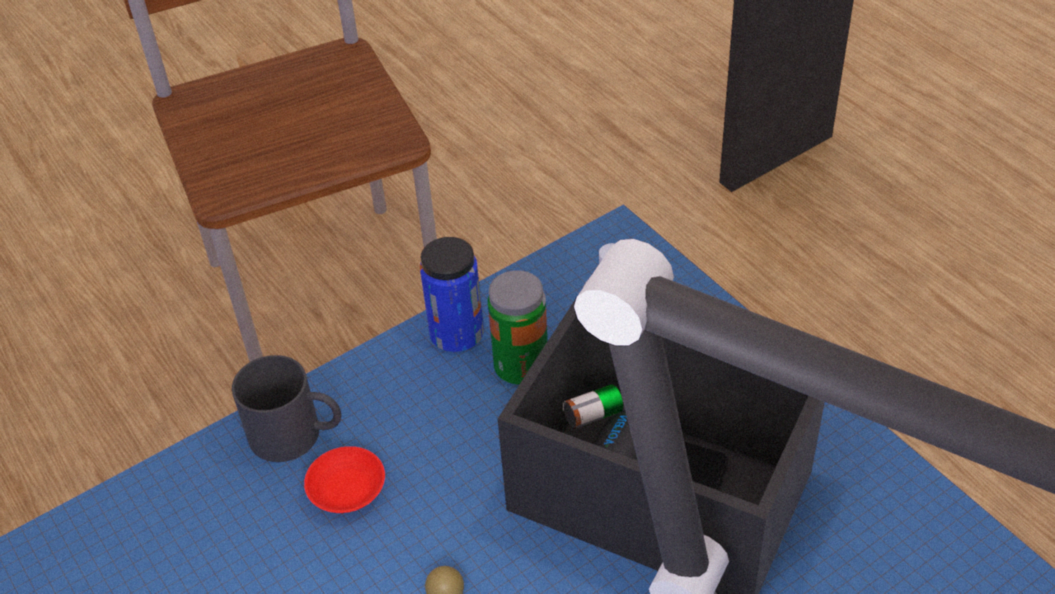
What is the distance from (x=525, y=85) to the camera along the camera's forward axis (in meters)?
3.23

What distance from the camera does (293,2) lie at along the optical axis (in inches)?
138.89

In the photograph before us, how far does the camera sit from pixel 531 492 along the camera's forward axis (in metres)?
1.46

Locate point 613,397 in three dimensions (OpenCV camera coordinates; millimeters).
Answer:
(98, 114, 1479)

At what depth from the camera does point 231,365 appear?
2.63 meters

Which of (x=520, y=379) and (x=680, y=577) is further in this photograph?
(x=520, y=379)

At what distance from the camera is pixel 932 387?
98.6cm

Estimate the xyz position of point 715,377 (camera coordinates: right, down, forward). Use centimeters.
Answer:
(21.2, 9.1, 147.1)

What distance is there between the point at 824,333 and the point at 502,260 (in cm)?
69.5

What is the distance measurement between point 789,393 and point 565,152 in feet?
5.52

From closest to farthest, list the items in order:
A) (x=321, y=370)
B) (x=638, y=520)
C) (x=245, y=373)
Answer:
1. (x=638, y=520)
2. (x=245, y=373)
3. (x=321, y=370)

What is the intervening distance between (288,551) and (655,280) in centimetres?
64.6

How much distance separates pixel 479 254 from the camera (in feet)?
9.24

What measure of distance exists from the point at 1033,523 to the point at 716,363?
1.12 m

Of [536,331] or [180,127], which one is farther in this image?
[180,127]

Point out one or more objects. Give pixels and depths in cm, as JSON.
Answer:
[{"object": "mug", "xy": [285, 422], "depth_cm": 152.3}, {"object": "bowl", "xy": [344, 479], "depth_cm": 154.3}]

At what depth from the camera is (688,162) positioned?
9.834 ft

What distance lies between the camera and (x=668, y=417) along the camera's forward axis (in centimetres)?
114.5
